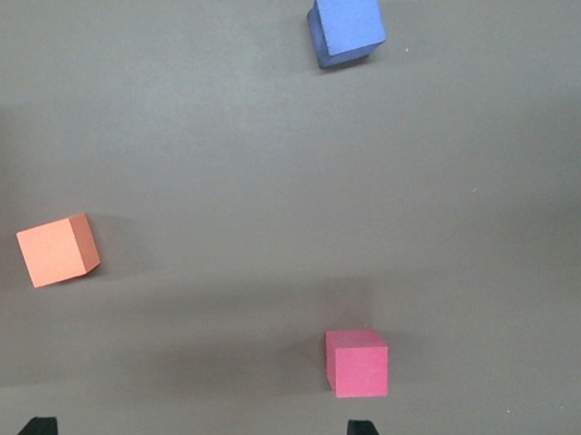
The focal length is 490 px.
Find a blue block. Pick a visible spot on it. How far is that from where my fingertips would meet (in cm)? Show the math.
Where the fingertips would meet: at (204, 431), depth ≈ 16.4 cm
Blue block: at (345, 19), depth ≈ 48.3 cm
Ahead = object depth − fingertip depth = 48.3 − 16.4 = 31.9 cm
Right of the fingertips ≈ 12.0 cm
Down from the fingertips ≈ -28.8 cm
Total distance = √(ahead² + right² + down²) = √(31.9² + 12.0² + (-28.8)²) = 44.6 cm
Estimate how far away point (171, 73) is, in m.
0.55
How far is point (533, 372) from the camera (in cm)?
60.6
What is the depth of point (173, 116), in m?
0.55
